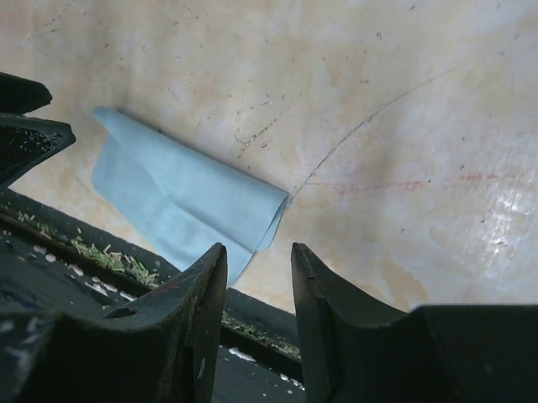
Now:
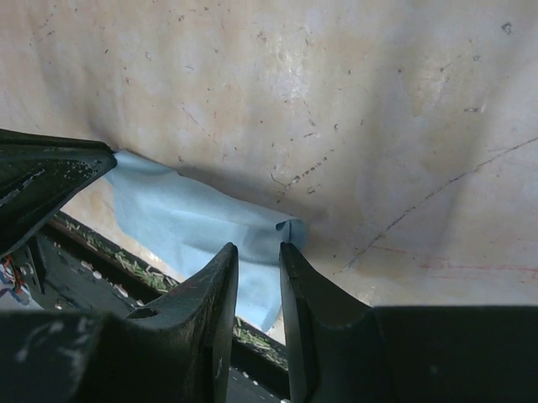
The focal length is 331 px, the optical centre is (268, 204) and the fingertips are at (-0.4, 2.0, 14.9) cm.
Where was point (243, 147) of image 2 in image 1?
[215, 116]
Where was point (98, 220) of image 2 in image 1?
[65, 198]
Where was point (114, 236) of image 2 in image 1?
[80, 211]
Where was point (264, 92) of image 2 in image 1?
[234, 75]
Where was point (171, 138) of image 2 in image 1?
[155, 114]
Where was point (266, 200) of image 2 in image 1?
[229, 156]
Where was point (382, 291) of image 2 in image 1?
[315, 220]
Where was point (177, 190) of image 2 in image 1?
[159, 151]
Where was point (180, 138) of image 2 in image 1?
[162, 112]
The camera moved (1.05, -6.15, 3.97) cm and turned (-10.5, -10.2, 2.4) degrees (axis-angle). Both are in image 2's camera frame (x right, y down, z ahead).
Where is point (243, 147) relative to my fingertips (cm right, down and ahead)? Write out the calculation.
Same point in image 1: (215, 116)
Lens distortion: small
Corrected for the turn = (215, 116) rotated by (10.5, 10.2, -2.4) degrees = (268, 50)
Disparity in y = 50 - 147 = -97 px
Pixels from centre = 50 - 204 = -154 px
Depth = (focal length × move down - pixels from centre × move ahead) / disparity = (331 × (-6.15) - (-154) × 3.97) / (-97) = (-2035.65 - (-611.38)) / (-97) = -1424.27 / (-97) = 14.7 cm
Right of the camera = (x - centre x) × depth / focal length = (243 - 268) × 14.7 / 331 = -1.1 cm
Down from the camera = (y - centre y) × depth / focal length = (147 - 204) × 14.7 / 331 = -2.5 cm
From the fingertips = (right, down, depth) - fingertips = (-1.1, -2.5, 14.7) - (-0.4, 2.0, 14.9) = (-0.7, -4.5, -0.2) cm
Between the fingers? no
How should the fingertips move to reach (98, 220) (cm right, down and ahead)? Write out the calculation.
Same point in image 1: (65, 198)
Lens distortion: small
Corrected for the turn = (65, 198) rotated by (10.5, 10.2, -2.4) degrees = (135, 146)
Disparity in y = 146 - 220 = -74 px
Pixels from centre = 146 - 204 = -58 px
Depth = (focal length × move down - pixels from centre × move ahead) / disparity = (331 × (-6.15) - (-58) × 3.97) / (-74) = (-2035.65 - (-230.26)) / (-74) = -1805.39 / (-74) = 24.4 cm
Right of the camera = (x - centre x) × depth / focal length = (98 - 268) × 24.4 / 331 = -12.5 cm
Down from the camera = (y - centre y) × depth / focal length = (220 - 204) × 24.4 / 331 = 1.2 cm
From the fingertips = (right, down, depth) - fingertips = (-12.5, 1.2, 24.4) - (-0.4, 2.0, 14.9) = (-12.1, -0.8, 9.5) cm
Between the fingers? no
